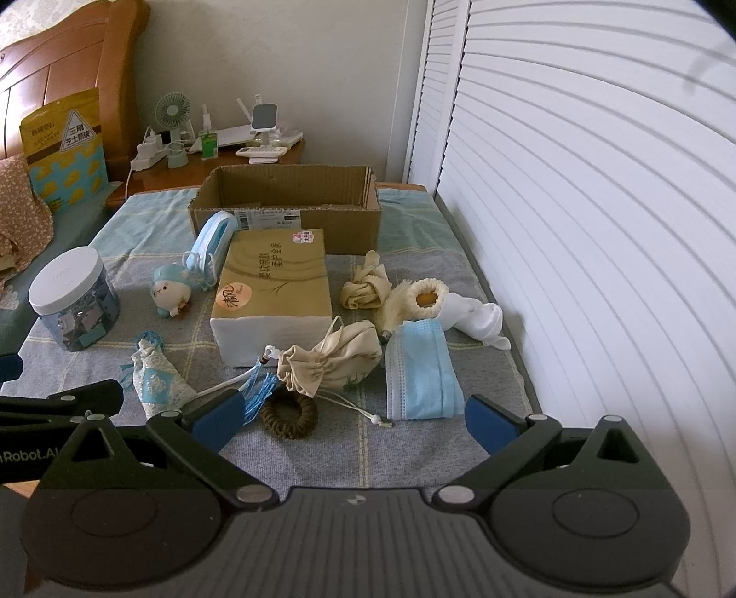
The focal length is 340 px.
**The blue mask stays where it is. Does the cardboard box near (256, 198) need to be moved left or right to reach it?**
right

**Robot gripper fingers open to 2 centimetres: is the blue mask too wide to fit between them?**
yep

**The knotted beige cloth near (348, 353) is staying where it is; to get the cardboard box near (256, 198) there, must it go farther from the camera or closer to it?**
closer

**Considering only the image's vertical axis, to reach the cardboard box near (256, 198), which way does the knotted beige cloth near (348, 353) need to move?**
up

